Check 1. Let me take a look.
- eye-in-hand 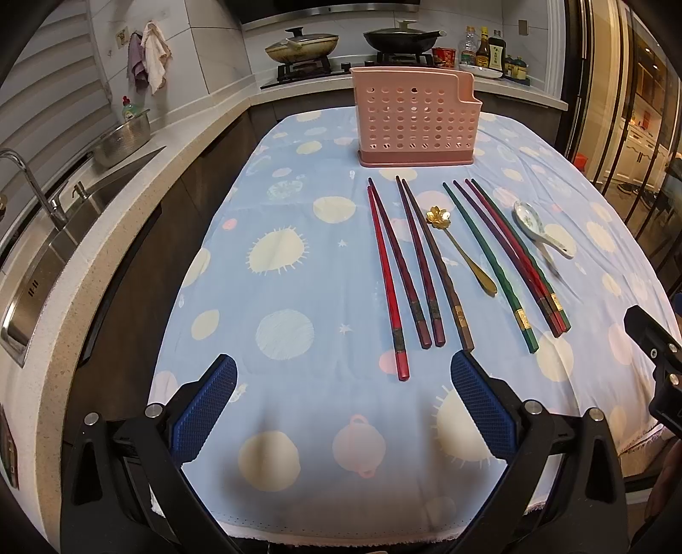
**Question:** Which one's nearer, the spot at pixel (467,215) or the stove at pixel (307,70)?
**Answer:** The spot at pixel (467,215)

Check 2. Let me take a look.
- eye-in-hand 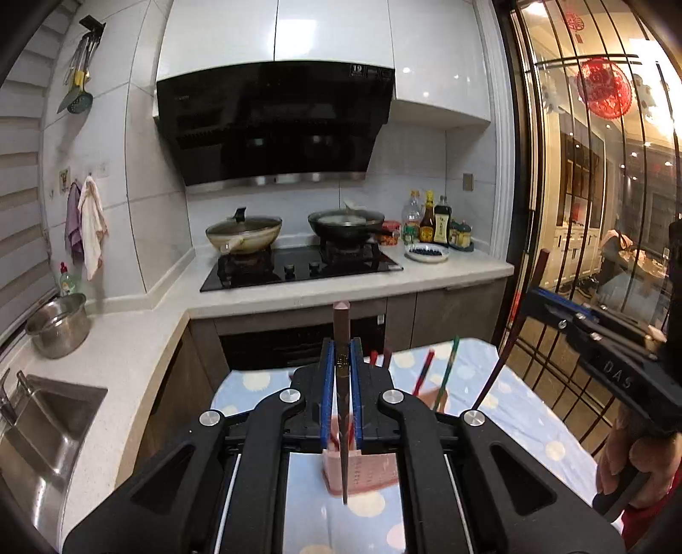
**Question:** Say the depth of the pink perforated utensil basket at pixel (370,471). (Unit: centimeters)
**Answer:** 27.4cm

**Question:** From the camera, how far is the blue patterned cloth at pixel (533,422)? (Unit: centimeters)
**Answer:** 36.9cm

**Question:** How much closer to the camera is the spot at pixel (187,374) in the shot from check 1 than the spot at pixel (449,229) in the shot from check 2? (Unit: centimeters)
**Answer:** 103.5cm

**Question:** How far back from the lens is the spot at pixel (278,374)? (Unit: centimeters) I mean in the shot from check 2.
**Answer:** 54.5cm

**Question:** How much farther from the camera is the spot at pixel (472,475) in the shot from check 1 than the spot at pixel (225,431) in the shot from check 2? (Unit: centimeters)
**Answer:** 5.8cm

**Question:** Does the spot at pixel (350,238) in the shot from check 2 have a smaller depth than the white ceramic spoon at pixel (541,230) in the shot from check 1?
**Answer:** No

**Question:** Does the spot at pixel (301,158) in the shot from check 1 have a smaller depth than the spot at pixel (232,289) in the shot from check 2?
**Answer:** Yes

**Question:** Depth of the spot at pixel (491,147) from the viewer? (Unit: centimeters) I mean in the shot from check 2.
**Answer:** 100.3cm

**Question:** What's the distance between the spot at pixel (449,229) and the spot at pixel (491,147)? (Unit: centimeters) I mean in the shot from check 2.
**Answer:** 48.2cm

